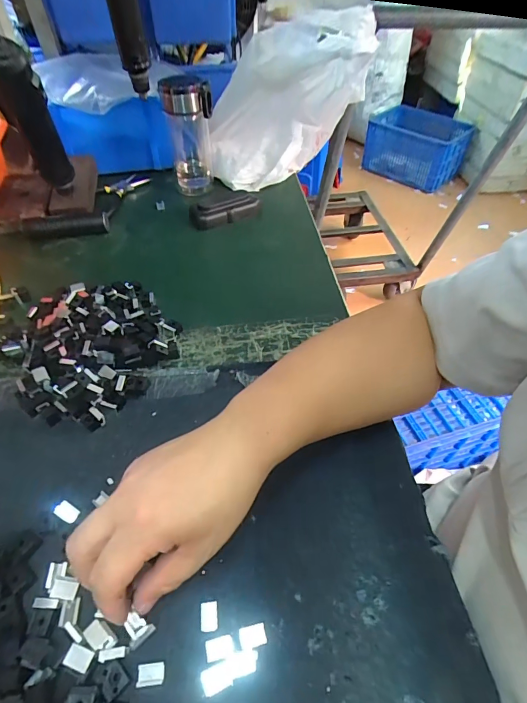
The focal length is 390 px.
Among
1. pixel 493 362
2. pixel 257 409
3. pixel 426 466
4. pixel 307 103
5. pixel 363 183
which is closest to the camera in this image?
pixel 257 409

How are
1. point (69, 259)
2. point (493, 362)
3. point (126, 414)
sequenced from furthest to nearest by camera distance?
point (69, 259), point (126, 414), point (493, 362)

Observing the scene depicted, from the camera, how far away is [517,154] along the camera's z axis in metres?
2.130

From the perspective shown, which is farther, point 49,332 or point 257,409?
point 49,332

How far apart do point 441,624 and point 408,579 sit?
3.1cm

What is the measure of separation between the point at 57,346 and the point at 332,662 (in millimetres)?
365

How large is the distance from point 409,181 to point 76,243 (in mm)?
2086

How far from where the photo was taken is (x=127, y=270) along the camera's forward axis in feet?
1.836

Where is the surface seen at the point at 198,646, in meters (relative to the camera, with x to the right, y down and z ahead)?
(-0.043, 0.195, 0.257)

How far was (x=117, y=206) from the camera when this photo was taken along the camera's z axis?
0.663m

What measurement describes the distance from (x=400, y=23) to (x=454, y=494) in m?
0.886

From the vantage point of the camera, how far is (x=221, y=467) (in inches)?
9.99

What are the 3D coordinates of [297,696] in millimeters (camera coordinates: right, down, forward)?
(21, 213, 239)

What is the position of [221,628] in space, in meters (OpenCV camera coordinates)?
(-0.028, 0.186, 0.262)

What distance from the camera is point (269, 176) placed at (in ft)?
2.192

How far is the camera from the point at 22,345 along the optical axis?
0.409 metres

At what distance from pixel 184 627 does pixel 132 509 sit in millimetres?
103

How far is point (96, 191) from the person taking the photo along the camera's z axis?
0.660 meters

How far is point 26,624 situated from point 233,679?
14.1cm

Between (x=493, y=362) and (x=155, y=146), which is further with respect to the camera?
(x=155, y=146)

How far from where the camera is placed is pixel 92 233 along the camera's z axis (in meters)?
0.571

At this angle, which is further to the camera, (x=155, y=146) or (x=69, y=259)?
(x=155, y=146)

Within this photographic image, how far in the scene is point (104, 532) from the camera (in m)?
0.236
